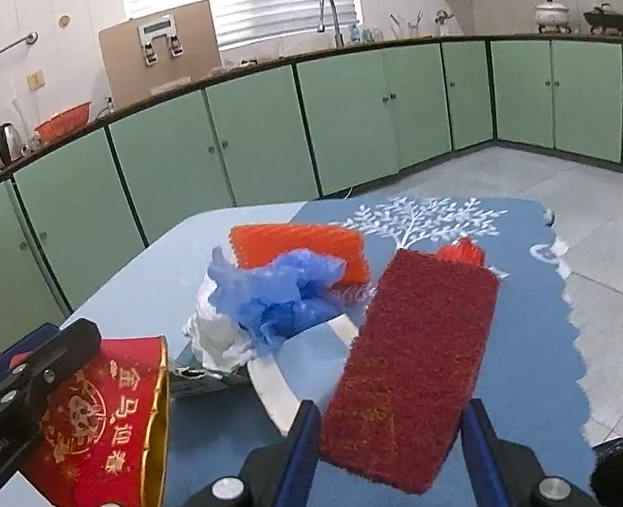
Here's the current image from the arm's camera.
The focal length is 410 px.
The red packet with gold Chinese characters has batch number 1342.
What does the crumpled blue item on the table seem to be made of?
Thin plastic
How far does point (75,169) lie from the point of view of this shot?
About 141.4 centimeters.
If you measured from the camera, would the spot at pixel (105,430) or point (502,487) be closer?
Point (502,487).
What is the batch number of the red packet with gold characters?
1342
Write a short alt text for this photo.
A gripper near a dark red scouring pad over a cluttered blue table in a kitchen with green cabinets.
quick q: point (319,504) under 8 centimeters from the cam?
Nope.
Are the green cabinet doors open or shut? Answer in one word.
Shut
